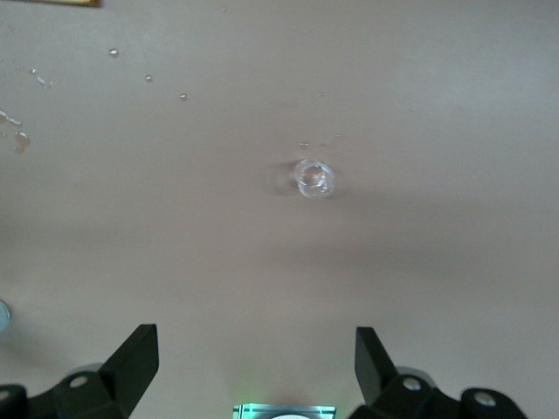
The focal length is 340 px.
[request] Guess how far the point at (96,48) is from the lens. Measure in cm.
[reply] 43.3 centimeters
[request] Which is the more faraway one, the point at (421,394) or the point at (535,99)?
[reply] the point at (535,99)
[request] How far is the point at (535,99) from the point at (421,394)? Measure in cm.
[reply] 56.2 centimeters
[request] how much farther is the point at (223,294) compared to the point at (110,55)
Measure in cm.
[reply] 11.6 centimeters
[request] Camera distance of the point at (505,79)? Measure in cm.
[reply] 48.3 centimeters
